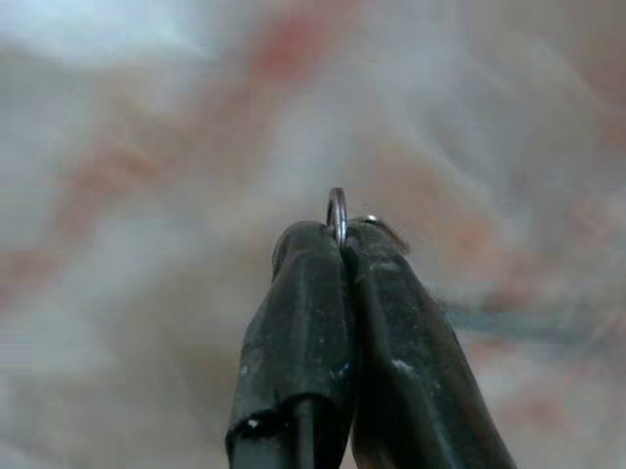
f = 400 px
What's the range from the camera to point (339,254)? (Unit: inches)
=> About 3.4 in.
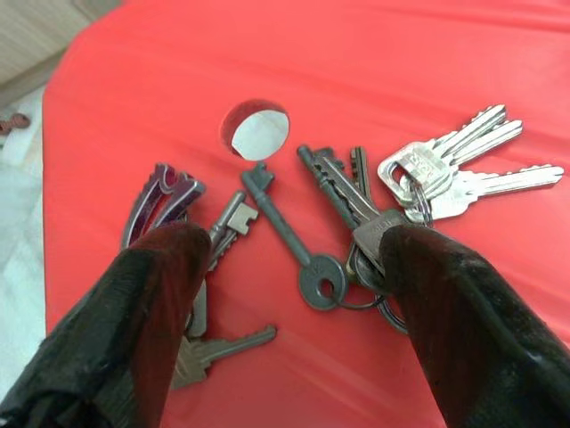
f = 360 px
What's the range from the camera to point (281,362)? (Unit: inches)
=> About 4.6 in.
